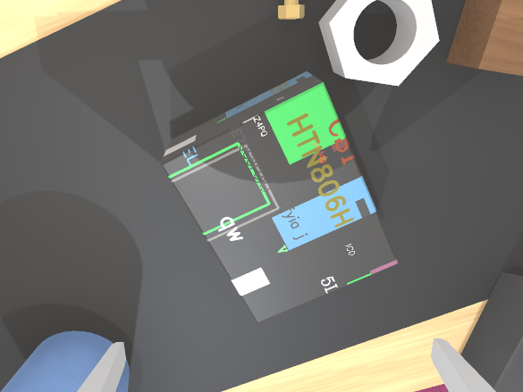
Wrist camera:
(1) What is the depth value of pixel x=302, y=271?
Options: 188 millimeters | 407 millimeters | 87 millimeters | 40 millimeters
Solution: 188 millimeters
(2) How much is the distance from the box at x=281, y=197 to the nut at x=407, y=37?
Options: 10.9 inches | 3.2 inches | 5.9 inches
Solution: 3.2 inches
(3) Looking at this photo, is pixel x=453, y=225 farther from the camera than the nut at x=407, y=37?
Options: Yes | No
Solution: Yes
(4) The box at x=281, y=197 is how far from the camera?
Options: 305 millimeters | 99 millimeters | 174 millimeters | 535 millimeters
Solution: 174 millimeters
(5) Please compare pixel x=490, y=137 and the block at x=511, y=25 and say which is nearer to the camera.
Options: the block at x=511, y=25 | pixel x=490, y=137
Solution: the block at x=511, y=25
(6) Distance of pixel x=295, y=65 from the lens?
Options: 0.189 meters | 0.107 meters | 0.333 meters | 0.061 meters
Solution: 0.189 meters
